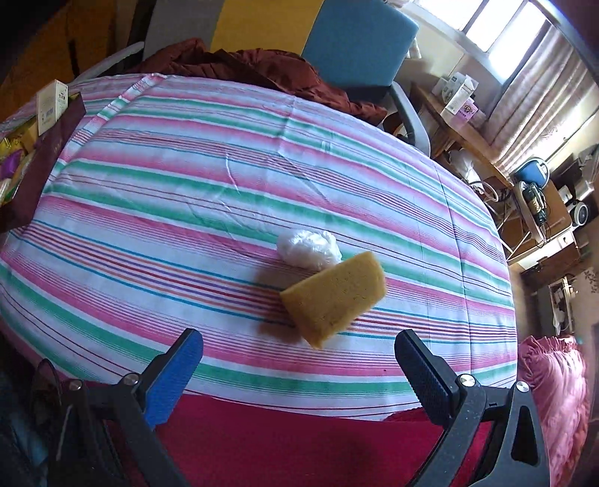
Looking at the yellow sponge at pixel (334, 296) and the striped tablecloth at pixel (225, 176), the camera sits closer to the yellow sponge.
The breadth of the crumpled white plastic bag at pixel (309, 247) is about 3.5 centimeters.
From the lens, the crumpled white plastic bag at pixel (309, 247) is about 19.3 centimeters away.
